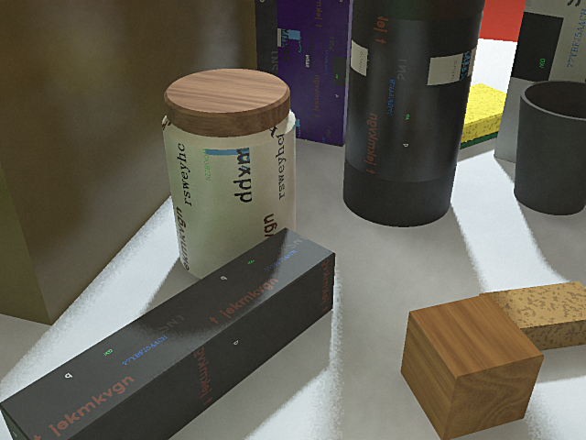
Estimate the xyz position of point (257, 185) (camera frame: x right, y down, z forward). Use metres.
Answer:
(-0.021, -0.020, 0.346)

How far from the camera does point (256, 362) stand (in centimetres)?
32.7

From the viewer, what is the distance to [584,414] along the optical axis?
11.99 inches

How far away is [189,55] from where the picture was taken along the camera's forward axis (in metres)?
0.480

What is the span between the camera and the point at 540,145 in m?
0.434

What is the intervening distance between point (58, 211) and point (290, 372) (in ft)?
0.548

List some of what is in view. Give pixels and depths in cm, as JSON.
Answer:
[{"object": "jar", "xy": [229, 163], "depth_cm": 33.3}, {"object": "box", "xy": [548, 313], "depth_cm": 33.8}]

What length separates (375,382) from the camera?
323 mm

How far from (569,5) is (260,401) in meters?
0.375

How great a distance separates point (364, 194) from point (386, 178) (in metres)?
0.026

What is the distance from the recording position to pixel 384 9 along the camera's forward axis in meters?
0.369

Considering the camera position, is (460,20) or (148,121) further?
(148,121)

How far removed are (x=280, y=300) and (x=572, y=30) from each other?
0.325m

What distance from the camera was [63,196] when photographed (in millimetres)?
351

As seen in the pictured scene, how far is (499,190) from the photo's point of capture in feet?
1.624

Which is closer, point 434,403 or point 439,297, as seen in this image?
point 434,403

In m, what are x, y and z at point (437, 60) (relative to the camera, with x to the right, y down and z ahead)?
(0.093, -0.103, 0.377)

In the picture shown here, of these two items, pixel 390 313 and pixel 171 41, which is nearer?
pixel 390 313
